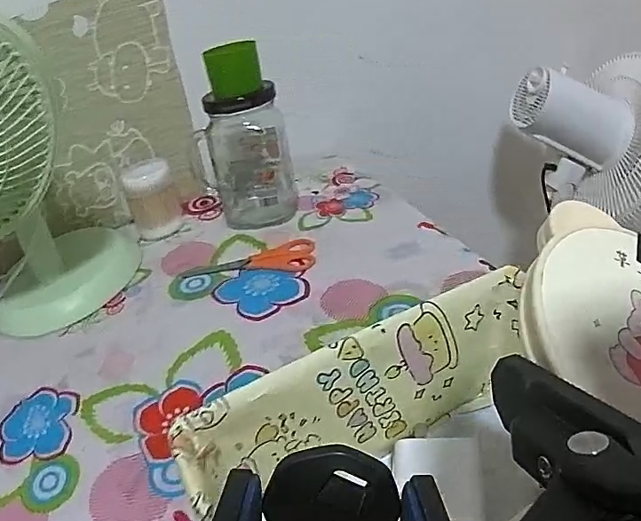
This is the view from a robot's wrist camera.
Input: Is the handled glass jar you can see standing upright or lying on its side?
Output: Standing upright
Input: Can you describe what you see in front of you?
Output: A table with a floral cloth holds a glass jar, orange-handled scissors, a small clear container, a pale green fan and a pale yellow cartoon-print item, with a white fan by the wall and black gripper parts at the bottom edge.
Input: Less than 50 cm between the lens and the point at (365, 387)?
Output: yes
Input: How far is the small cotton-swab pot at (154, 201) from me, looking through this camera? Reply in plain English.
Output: Looking through the camera, the small cotton-swab pot at (154, 201) is about 56.5 cm away.
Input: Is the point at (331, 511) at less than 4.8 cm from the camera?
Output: no
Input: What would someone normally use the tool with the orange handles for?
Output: Cutting things
